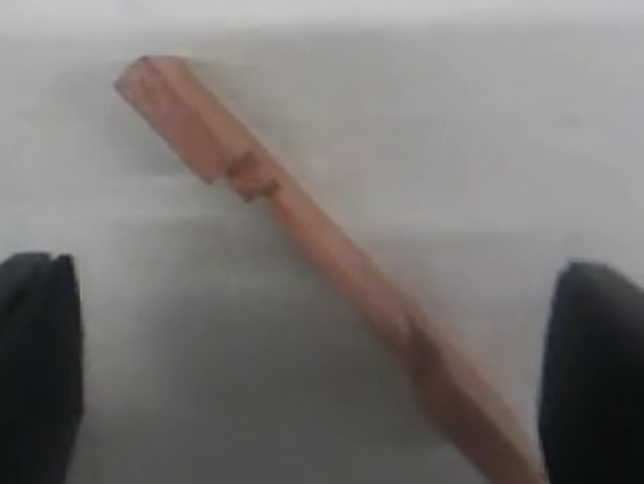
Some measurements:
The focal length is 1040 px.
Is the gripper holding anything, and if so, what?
No, the gripper's fingers are open and not holding anything.
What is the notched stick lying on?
A pale grey surface
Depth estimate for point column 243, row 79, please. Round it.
It's roughly 15 centimeters from the lens.
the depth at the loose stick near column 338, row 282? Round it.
It's about 14 centimeters away.
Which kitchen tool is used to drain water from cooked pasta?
A colander
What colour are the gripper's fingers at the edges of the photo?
Black
